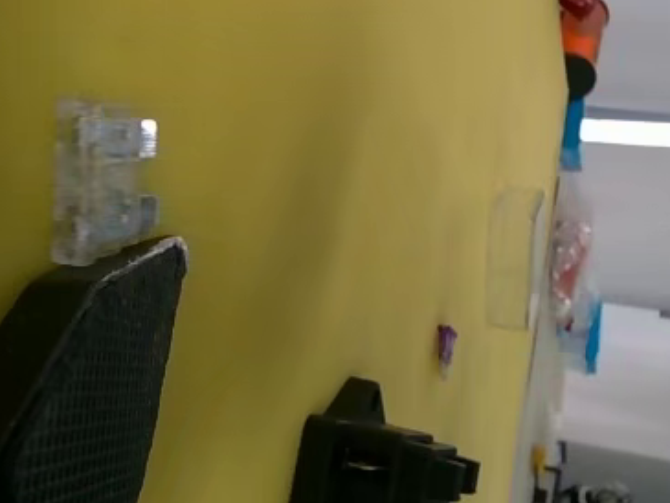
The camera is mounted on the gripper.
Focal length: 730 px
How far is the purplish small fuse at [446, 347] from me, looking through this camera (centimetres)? 26.6
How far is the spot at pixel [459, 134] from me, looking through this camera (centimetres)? 26.2
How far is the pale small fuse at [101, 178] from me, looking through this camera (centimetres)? 8.7
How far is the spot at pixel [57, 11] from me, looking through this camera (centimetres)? 7.8
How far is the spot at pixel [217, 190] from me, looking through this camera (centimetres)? 11.1
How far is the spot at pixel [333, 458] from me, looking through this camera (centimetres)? 15.7
